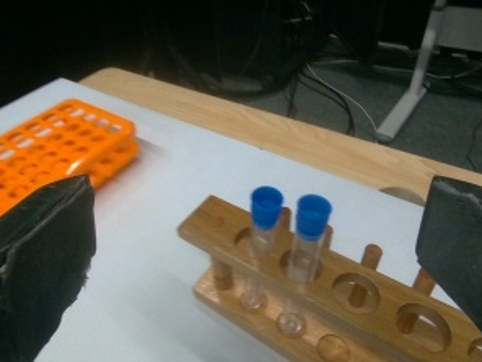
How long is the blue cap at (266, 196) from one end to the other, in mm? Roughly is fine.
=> 21 mm
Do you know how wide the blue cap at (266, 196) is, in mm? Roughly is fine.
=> 14 mm
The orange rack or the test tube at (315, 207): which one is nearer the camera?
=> the test tube
